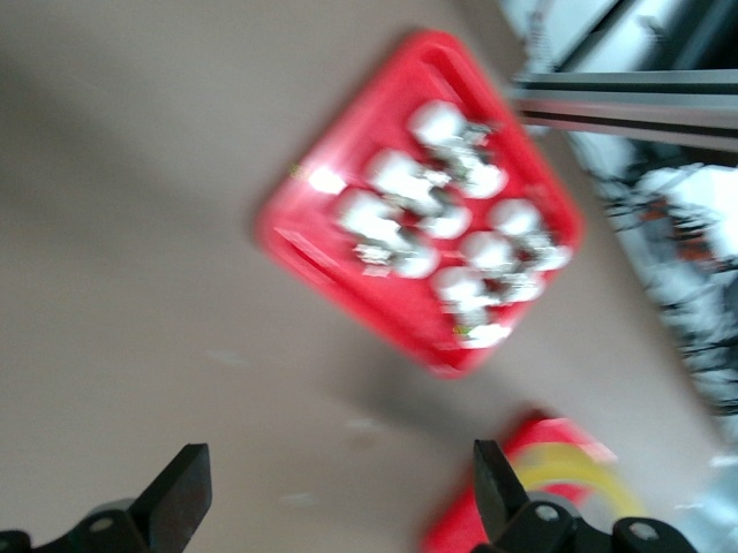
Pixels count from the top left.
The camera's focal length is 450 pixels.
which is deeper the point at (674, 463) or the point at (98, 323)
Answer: the point at (674, 463)
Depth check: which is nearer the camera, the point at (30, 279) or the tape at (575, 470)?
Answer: the point at (30, 279)
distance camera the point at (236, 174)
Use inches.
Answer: ~15.7 in
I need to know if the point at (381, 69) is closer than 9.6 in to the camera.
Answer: nope
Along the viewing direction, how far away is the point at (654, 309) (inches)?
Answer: ~27.9 in
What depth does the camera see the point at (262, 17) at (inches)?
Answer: ~14.2 in
